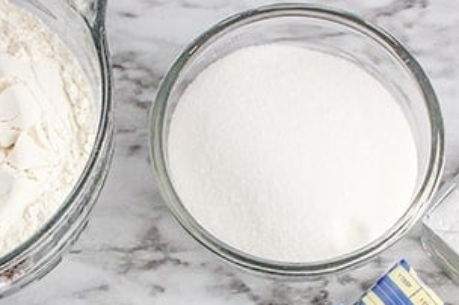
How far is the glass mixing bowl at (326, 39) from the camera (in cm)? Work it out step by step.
Opposite edges: (149, 140), (445, 140)
Physical size ≈ 13.0 cm
Apparent size = 445 − 149 = 296 px
Focal length ≈ 1120 px
Depth = focal length × physical size ÷ apparent size = 1120 × 13.0 ÷ 296 = 49.2 cm
